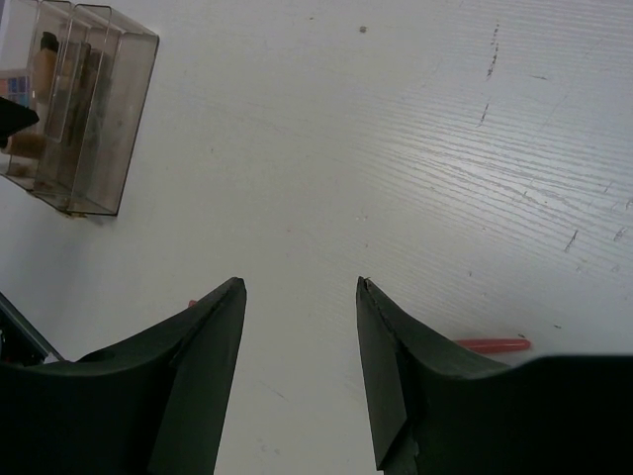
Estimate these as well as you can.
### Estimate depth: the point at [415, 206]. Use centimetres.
The depth is 29.4 cm.

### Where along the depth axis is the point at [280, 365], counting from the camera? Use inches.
13.9 in or so.

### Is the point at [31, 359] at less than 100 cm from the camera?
yes

